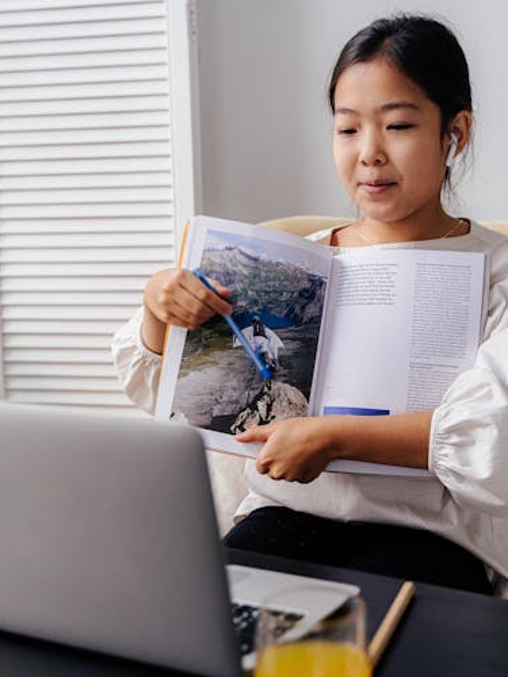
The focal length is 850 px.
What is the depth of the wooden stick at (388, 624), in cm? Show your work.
Endpoints: (413, 582), (370, 663)
Actual span ≈ 6.3 cm
Span in pixels = sqrt((413 - 370)^2 + (663 - 582)^2) = 92 px
Distance from the camera = focal length * actual span / span in pixels = 850 * 6.3 / 92 = 58.2 cm
